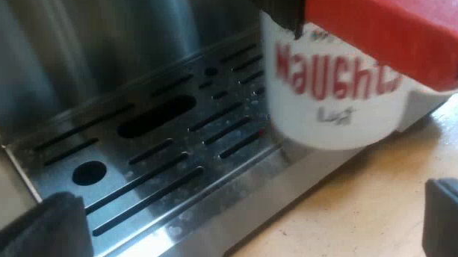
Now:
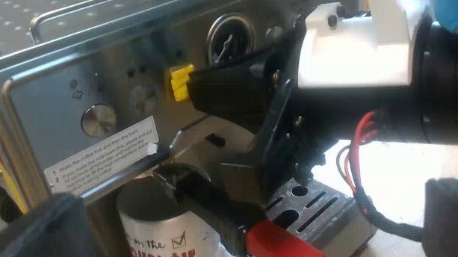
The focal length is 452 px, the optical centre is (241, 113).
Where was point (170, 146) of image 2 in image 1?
out of view
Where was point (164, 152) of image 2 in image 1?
out of view
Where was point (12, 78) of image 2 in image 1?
out of view
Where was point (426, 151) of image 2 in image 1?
out of view
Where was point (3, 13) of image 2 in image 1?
out of view
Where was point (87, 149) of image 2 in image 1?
out of view
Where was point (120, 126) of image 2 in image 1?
out of view
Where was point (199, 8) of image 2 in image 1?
out of view
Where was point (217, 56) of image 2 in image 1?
out of view
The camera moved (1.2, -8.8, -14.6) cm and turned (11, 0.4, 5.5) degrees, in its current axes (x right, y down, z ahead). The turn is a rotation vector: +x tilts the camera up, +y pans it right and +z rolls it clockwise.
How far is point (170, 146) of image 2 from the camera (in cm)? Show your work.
Same point in image 1: out of view, so can't triangulate
Estimated depth ≈ 29.5 cm
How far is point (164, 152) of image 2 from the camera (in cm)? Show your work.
Same point in image 1: out of view, so can't triangulate
Estimated depth ≈ 29.3 cm
